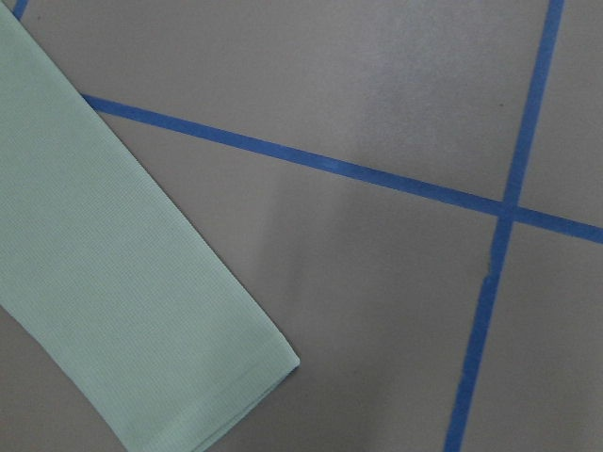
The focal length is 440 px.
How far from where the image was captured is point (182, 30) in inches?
13.11

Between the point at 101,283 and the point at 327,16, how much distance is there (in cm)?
25.4

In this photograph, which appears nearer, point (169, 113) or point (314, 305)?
point (314, 305)

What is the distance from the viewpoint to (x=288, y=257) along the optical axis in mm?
297

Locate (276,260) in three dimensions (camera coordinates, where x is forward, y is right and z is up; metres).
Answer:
(0.298, -0.018, -0.024)

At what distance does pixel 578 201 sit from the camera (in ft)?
0.93

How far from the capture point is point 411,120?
0.30 m

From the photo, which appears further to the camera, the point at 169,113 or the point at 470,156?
the point at 169,113

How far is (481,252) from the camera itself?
28.5 cm

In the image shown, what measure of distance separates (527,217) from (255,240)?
181 mm

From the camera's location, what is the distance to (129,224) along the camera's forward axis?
312 mm

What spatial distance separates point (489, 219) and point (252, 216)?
16.0 cm

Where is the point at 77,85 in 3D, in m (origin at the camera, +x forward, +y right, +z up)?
(0.334, -0.173, 0.107)

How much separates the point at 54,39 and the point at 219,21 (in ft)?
0.44

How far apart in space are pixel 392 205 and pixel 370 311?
72 millimetres

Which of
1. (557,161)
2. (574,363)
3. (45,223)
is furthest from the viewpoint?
(45,223)

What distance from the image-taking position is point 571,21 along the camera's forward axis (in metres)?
0.30

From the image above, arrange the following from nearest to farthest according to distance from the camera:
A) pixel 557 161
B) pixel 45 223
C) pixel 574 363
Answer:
pixel 574 363, pixel 557 161, pixel 45 223

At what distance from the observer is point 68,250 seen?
0.31 metres

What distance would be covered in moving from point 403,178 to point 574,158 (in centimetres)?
11.2

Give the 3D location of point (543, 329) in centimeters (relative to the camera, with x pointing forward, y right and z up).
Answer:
(27.4, 15.2, -6.6)

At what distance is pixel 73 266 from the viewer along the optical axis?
31.1 cm
